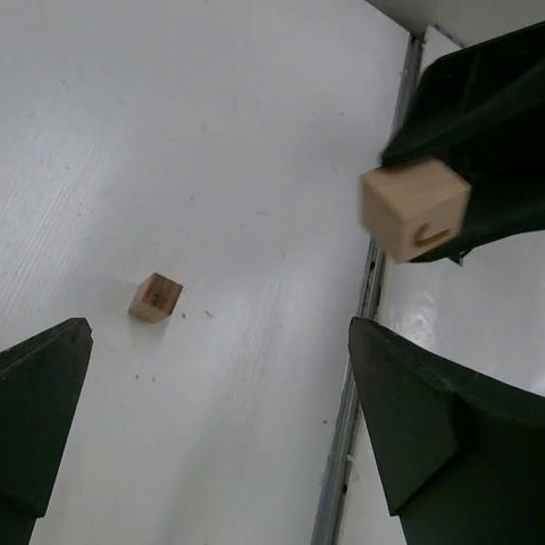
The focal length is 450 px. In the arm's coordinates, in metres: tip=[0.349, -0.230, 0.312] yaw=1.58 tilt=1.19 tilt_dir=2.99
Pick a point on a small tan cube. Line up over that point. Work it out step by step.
Small tan cube: at (413, 203)
Going straight down, the gripper lands at: (106, 375)
Offset right in the image ~ 0.069 m
Offset up in the image ~ 0.047 m
Image right, in the arm's axes = (cos(yaw), sin(yaw)) = (cos(1.58), sin(1.58)) = (-0.009, 1.000)
Image up, in the arm's axes = (-sin(yaw), cos(yaw)) = (-1.000, -0.009)
Move = offset right * image right + offset up * image up = 0.069 * (-0.009, 1.000) + 0.047 * (-1.000, -0.009) = (-0.048, 0.069) m
New position = tip + move = (0.349, -0.230) + (-0.048, 0.069) = (0.301, -0.161) m
Distance to move = sqrt((-0.048)**2 + 0.069**2) = 0.084 m
Lined up to begin with (within 0.02 m)? 0.084 >= 0.02, so no
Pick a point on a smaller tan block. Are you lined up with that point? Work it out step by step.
Smaller tan block: at (153, 303)
Going straight down, the gripper lands at: (106, 375)
Offset right in the image ~ 0.030 m
Offset up in the image ~ 0.059 m
Image right, in the arm's axes = (cos(yaw), sin(yaw)) = (cos(1.58), sin(1.58)) = (-0.009, 1.000)
Image up, in the arm's axes = (-sin(yaw), cos(yaw)) = (-1.000, -0.009)
Move = offset right * image right + offset up * image up = 0.030 * (-0.009, 1.000) + 0.059 * (-1.000, -0.009) = (-0.059, 0.029) m
New position = tip + move = (0.349, -0.230) + (-0.059, 0.029) = (0.290, -0.201) m
Distance to move = sqrt((-0.059)**2 + 0.029**2) = 0.066 m
Lined up (within 0.02 m)? 0.066 >= 0.02, so no
